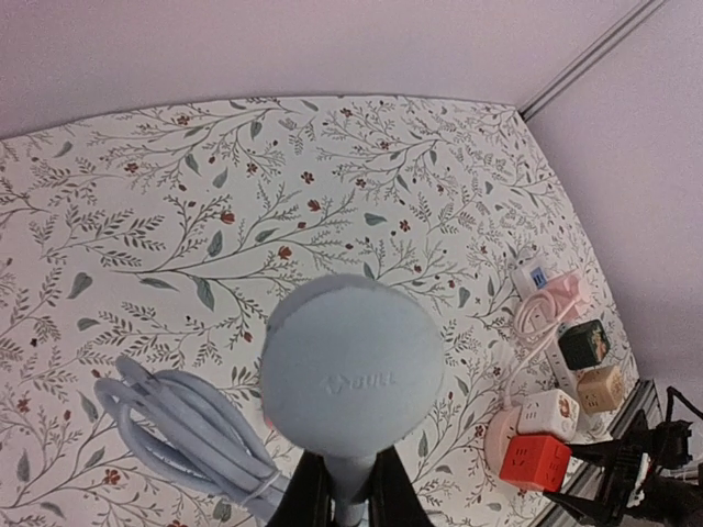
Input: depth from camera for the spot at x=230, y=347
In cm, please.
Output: 34.5 centimetres.
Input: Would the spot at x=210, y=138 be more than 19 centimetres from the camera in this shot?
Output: Yes.
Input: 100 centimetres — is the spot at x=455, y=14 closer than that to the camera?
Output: Yes.
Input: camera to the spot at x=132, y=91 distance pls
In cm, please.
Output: 36.5 centimetres.
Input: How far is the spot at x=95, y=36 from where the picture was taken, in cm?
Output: 27.1 centimetres.
